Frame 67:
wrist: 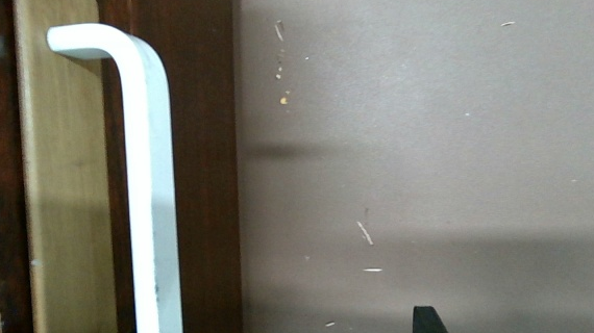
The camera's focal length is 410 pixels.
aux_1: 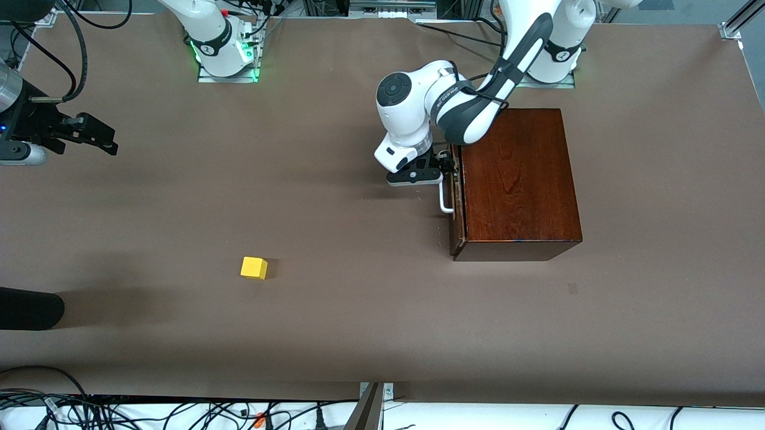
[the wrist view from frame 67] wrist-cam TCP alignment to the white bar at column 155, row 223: Left 3.8 centimeters and up 4.8 centimeters
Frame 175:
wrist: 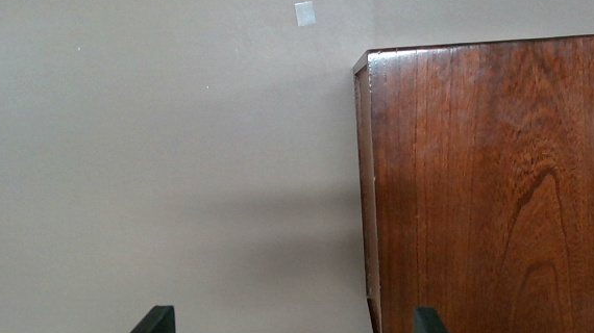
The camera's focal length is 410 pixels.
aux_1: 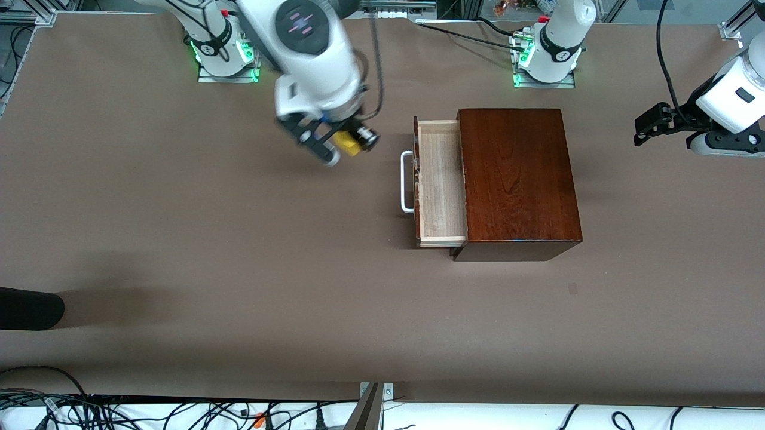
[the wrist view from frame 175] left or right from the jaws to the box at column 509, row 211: Right
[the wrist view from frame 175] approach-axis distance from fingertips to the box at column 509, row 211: 20.3 centimeters
